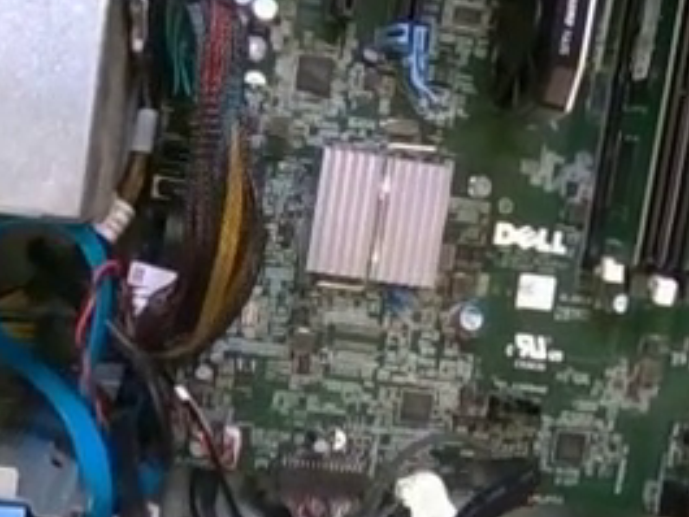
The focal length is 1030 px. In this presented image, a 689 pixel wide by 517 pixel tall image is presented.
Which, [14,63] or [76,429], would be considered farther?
[76,429]

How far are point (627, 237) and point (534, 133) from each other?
48mm

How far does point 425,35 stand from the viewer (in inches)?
13.02

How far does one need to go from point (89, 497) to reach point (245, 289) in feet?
0.216

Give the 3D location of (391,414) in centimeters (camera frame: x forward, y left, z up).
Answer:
(35.1, -1.6, -5.3)

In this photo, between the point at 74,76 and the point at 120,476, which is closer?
the point at 74,76

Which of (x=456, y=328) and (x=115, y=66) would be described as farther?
(x=456, y=328)

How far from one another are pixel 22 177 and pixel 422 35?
17.4 centimetres

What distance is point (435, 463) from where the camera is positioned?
353 mm

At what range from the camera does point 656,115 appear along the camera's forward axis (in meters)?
0.326

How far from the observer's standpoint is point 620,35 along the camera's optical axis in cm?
35.1

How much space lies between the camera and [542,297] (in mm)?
357

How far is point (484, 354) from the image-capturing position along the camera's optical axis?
0.356 m

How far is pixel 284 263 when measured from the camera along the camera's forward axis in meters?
0.339

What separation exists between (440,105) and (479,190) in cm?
3.1

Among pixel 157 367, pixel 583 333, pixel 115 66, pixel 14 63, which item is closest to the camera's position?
pixel 14 63

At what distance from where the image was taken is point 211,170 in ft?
0.835

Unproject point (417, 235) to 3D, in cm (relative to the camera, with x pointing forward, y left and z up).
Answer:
(34.0, -2.3, 0.7)

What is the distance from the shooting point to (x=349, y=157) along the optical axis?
33.5 centimetres

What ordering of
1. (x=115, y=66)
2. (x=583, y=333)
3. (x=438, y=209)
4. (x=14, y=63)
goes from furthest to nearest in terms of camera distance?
1. (x=583, y=333)
2. (x=438, y=209)
3. (x=115, y=66)
4. (x=14, y=63)

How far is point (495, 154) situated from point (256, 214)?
11.7 centimetres

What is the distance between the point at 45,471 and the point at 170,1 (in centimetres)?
13.7

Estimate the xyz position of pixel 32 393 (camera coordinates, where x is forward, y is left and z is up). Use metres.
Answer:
(0.261, 0.081, -0.035)
